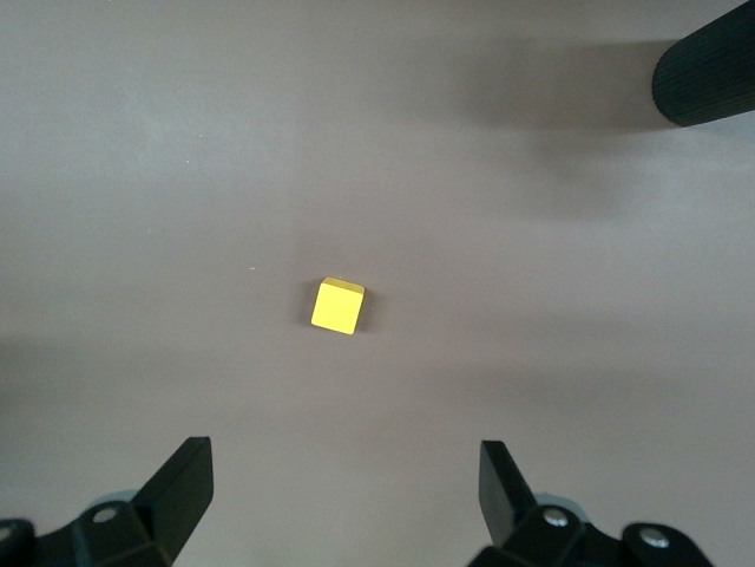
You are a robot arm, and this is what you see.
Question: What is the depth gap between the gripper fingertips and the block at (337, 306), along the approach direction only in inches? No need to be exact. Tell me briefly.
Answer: The block at (337, 306): 14 inches.

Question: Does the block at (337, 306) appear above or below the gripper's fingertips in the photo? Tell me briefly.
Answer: The block at (337, 306) appears above the gripper's fingertips in the photo.

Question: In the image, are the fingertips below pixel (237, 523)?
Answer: No.

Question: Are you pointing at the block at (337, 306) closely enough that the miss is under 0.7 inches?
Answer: No

